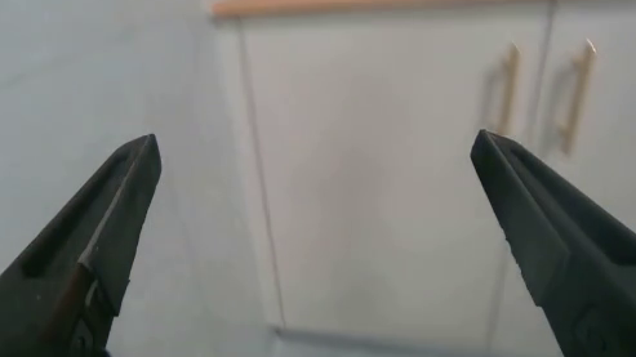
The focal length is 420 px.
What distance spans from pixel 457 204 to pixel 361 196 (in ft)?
0.494

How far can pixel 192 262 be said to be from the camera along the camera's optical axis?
0.604 metres

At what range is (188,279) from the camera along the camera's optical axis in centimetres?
59.5

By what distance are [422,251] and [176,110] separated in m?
0.470

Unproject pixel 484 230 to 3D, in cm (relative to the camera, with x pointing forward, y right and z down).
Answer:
(70.1, 26.7, 8.3)

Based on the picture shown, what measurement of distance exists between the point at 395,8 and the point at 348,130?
188 millimetres

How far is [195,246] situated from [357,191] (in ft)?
0.901

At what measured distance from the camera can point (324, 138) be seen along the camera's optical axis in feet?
2.186

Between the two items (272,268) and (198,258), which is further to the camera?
(272,268)

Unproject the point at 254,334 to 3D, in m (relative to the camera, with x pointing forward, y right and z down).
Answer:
(0.834, -0.128, 0.310)

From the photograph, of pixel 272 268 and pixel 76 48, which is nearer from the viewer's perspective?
pixel 76 48

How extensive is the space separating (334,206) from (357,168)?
0.282ft

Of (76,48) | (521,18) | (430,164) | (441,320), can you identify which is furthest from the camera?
(441,320)

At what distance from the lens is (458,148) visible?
639mm

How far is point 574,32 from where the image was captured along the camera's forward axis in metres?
0.541

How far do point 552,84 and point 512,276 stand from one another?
33.5cm

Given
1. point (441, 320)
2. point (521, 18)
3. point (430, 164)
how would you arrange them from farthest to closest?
point (441, 320)
point (430, 164)
point (521, 18)

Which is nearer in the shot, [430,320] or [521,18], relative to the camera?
[521,18]

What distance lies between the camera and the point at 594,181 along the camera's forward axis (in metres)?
0.634

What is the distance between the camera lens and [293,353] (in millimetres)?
979

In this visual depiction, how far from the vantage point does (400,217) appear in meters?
0.714

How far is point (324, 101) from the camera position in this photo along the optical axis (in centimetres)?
63.7

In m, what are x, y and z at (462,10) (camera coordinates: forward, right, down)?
(0.545, 0.184, -0.216)
